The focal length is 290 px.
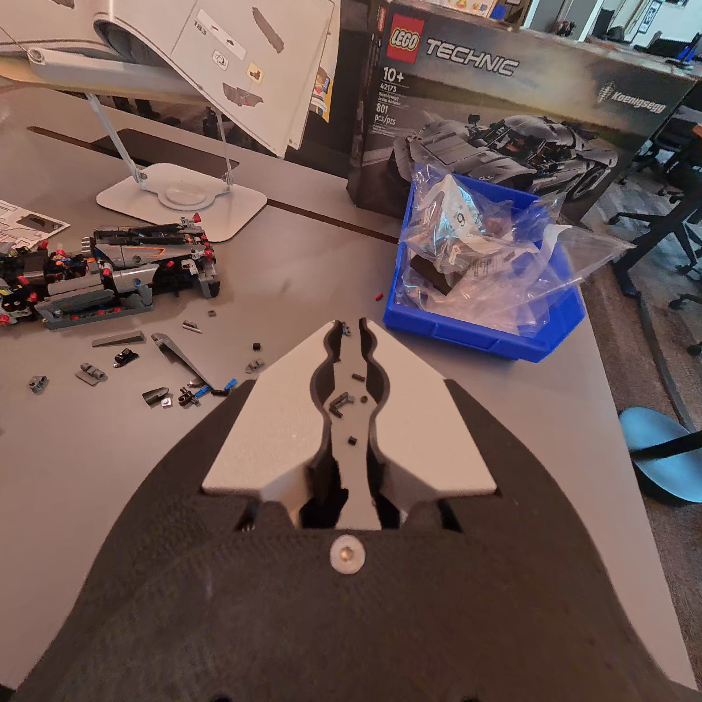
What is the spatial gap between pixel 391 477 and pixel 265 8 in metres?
0.552

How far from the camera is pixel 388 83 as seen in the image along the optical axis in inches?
16.52

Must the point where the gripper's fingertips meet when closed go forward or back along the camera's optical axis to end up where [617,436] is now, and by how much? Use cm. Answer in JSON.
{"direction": "forward", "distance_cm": 20.3}

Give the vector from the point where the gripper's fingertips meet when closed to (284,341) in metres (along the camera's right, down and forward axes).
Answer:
(-0.083, 0.003, 0.212)

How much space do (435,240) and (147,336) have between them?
0.356 metres

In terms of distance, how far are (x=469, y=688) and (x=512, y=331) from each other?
0.393m

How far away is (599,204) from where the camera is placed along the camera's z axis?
8.466 feet

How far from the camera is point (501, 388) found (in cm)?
37.2

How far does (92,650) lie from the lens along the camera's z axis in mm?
40

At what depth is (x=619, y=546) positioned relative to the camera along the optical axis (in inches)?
11.16

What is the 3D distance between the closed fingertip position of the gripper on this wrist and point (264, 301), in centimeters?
27.7

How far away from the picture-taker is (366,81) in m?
0.447

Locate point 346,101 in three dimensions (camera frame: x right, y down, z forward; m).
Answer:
(-0.014, -0.766, 0.903)

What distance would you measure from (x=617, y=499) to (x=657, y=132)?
4.175 m

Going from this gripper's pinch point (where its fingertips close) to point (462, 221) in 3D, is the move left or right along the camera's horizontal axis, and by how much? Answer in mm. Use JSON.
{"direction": "right", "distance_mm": 158}

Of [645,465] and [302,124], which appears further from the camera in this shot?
[645,465]

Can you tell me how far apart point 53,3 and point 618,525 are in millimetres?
781

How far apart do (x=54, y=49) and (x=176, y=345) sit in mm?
333

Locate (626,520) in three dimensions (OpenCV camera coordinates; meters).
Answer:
(0.279, 0.172, 0.298)

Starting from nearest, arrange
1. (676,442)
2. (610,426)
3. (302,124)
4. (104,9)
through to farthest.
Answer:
(104,9), (610,426), (302,124), (676,442)

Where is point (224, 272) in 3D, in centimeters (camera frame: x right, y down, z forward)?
(-17.9, -11.1, 41.7)

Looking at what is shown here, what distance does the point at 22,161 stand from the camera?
494 mm

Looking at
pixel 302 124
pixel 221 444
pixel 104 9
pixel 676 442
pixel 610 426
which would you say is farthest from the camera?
pixel 676 442

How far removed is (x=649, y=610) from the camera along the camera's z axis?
0.842 feet

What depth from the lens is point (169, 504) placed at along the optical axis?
2.37 inches

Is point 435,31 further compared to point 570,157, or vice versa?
point 570,157

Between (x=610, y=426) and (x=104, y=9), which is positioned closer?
(x=104, y=9)
